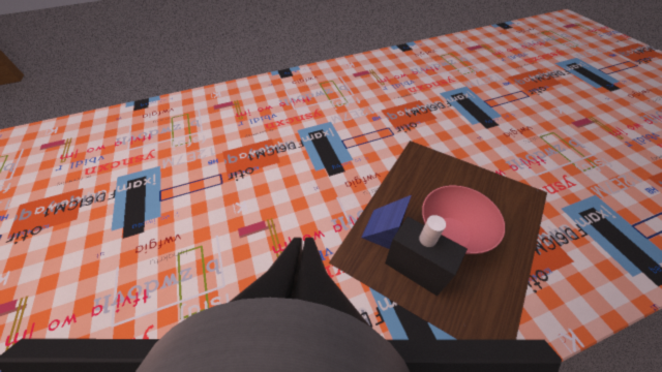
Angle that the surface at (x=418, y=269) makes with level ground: 90 deg
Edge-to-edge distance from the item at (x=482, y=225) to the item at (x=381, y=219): 1.7 centimetres
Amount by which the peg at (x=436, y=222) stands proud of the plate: 3.3 centimetres
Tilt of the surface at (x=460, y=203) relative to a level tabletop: 58 deg
